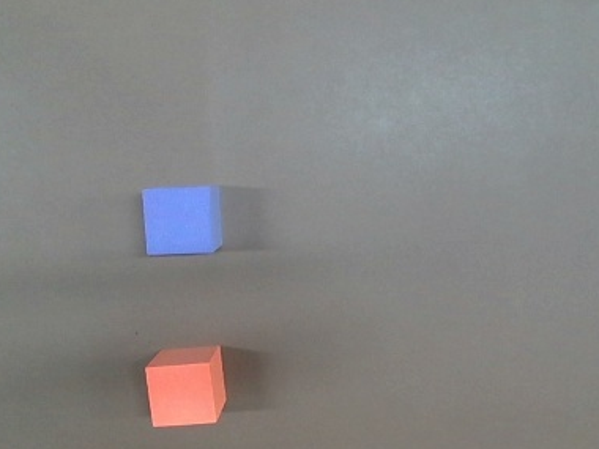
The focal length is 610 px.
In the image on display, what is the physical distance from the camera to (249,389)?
0.626 metres

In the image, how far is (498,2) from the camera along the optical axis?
573 millimetres

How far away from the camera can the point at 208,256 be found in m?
0.613

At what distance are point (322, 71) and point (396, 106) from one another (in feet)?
0.254

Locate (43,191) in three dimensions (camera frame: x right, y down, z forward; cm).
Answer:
(-25.4, -3.2, 61.3)

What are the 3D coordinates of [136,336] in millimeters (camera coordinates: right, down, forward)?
(-168, 116, 625)

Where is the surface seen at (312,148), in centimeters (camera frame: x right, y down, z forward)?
(1.3, -7.2, 59.6)

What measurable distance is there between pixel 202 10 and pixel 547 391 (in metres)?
0.509

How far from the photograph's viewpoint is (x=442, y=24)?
0.578 metres

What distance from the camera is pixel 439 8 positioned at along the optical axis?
57.6 centimetres

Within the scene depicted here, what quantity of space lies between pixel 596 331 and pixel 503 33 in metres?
0.307

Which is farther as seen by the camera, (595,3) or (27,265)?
(27,265)

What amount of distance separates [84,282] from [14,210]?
99 mm

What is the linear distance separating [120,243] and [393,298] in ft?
0.915

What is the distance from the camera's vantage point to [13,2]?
59.5cm

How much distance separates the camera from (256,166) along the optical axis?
0.601m

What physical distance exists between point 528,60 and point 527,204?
0.135 metres

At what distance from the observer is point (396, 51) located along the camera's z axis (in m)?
0.582

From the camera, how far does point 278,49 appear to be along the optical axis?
23.12 inches
